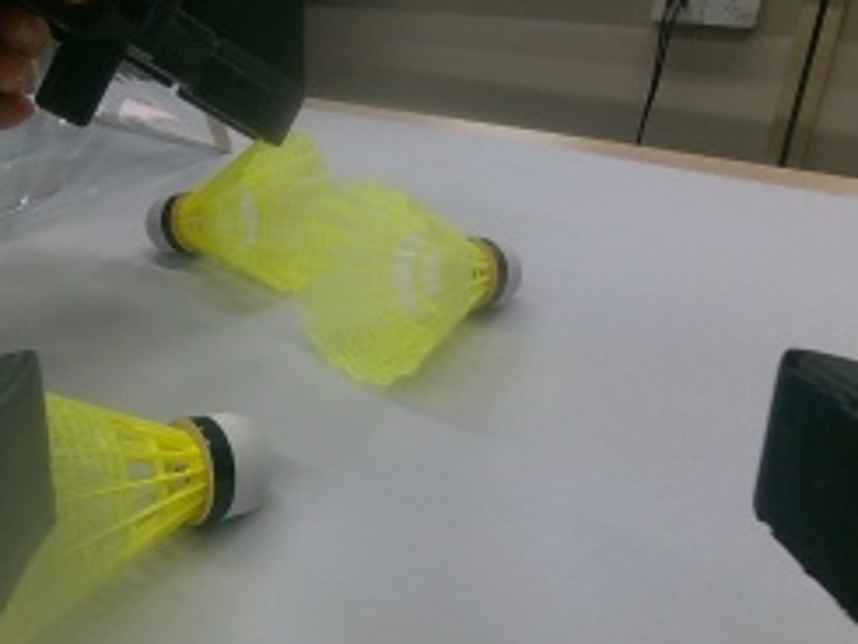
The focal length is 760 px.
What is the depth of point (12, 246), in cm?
35.8
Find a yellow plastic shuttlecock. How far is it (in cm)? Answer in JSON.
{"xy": [404, 274], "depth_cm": 26.5}
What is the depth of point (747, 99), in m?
1.313
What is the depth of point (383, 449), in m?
0.219
